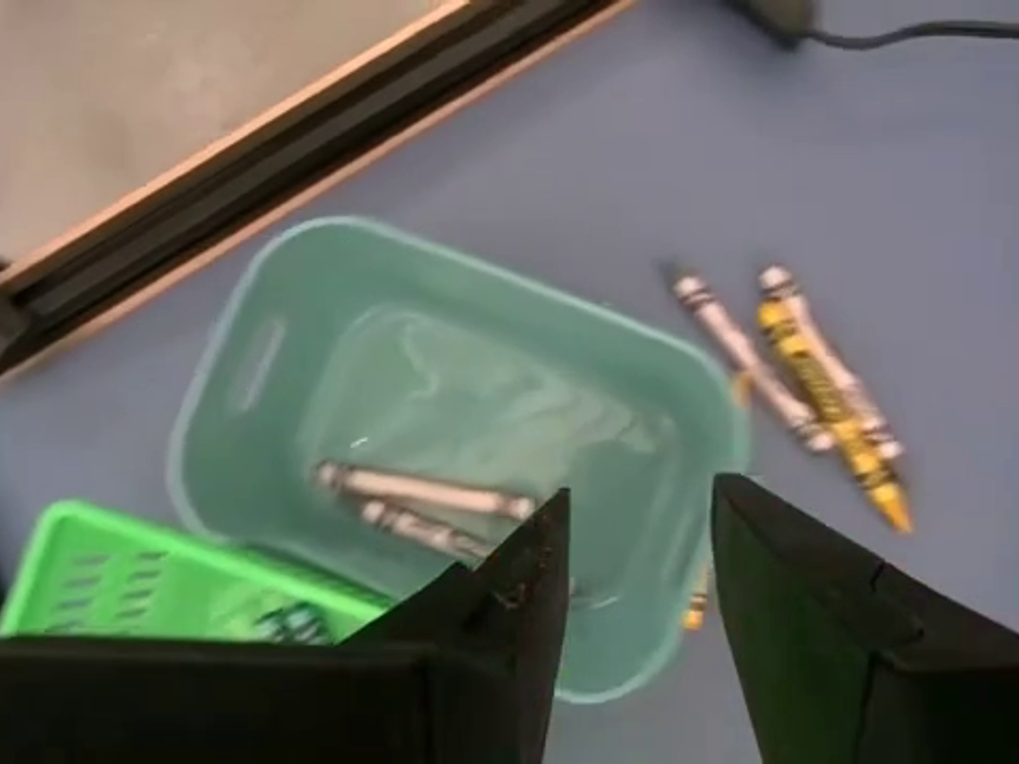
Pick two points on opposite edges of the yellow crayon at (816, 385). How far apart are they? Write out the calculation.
Actual span ~ 9.5 cm
Edges: (764, 301), (908, 531)
Span in the image = sqrt((908 - 764)**2 + (531 - 301)**2) = 271 px
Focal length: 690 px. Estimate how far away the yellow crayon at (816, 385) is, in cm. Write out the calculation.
Depth = focal length * actual span / span in the image = 690 * 9.5 / 271 = 24.2 cm
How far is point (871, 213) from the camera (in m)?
0.255
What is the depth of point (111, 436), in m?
0.264
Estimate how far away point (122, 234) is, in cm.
25.7
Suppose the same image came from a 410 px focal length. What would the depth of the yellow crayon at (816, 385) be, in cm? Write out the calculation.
Depth = focal length * actual span / span in the image = 410 * 9.5 / 271 = 14.4 cm
